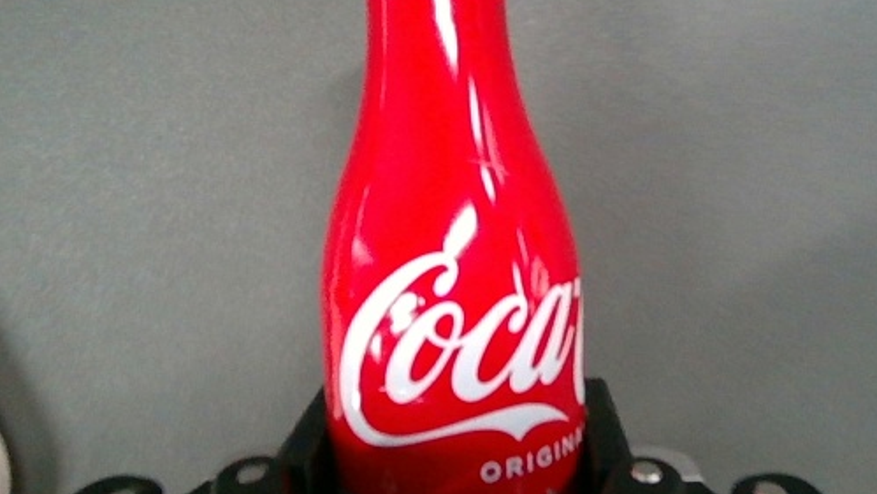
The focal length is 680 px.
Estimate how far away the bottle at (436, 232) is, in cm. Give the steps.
Physical span ≈ 4.2 cm
Endpoints: (329, 237), (568, 227)
Span in the image = sqrt((568 - 329)^2 + (237 - 227)^2) = 239 px
Distance = focal length * physical span / span in the image = 680 * 4.2 / 239 = 11.9 cm
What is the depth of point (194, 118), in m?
0.204
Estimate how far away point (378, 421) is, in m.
0.113
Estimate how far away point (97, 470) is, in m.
0.205
